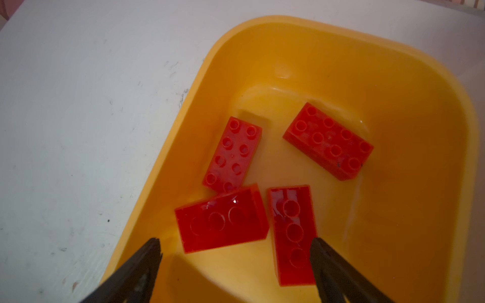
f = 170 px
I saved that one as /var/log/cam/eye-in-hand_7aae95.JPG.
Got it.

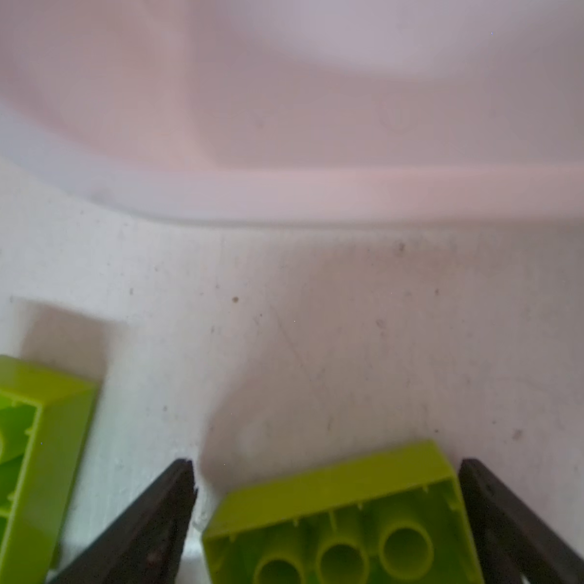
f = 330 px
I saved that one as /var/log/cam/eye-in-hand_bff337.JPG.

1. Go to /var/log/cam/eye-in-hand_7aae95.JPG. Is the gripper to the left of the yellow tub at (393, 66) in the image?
yes
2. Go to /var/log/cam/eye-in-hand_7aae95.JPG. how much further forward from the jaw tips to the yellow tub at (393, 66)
61 millimetres
